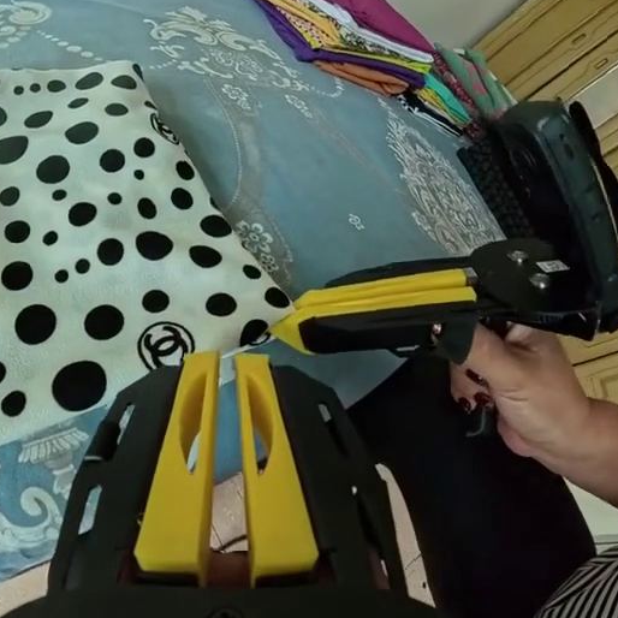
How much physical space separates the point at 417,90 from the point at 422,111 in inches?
3.21

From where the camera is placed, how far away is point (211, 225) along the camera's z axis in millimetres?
278

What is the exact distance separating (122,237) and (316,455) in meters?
0.222

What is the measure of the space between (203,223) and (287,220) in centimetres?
11.7

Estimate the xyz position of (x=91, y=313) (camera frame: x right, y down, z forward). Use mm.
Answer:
(-143, -2, 194)

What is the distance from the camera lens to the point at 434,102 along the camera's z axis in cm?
88.8

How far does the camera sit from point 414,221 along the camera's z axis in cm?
54.3

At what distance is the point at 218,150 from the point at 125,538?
0.389 meters

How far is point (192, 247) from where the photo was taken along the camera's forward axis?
25.7 cm

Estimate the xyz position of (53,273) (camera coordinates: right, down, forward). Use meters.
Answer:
(-0.174, -0.032, 0.190)

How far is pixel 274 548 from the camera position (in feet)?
0.187

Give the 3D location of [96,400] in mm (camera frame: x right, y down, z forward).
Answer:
(-126, 53, 169)

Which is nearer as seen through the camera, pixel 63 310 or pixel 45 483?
pixel 45 483

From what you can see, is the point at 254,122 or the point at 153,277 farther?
the point at 254,122

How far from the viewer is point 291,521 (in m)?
0.064

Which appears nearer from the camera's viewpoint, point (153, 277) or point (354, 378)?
point (153, 277)

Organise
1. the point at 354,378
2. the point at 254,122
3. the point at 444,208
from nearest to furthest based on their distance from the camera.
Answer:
the point at 354,378 → the point at 254,122 → the point at 444,208

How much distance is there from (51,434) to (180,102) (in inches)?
15.64

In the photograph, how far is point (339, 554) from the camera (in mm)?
58

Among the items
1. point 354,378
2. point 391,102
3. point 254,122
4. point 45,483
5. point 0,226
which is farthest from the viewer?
point 391,102

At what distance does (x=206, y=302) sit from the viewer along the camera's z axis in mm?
242

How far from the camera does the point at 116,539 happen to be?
0.049m

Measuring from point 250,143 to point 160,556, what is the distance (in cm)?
43.1
